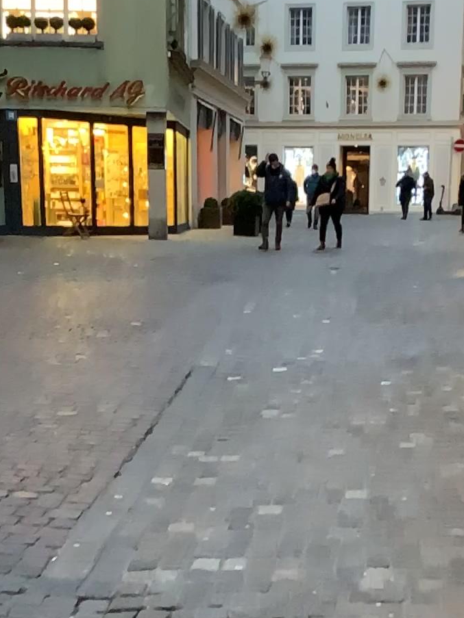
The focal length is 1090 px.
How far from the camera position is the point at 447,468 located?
463cm

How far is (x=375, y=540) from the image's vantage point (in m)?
3.78

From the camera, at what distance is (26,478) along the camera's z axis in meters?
4.57

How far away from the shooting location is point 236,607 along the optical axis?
324cm
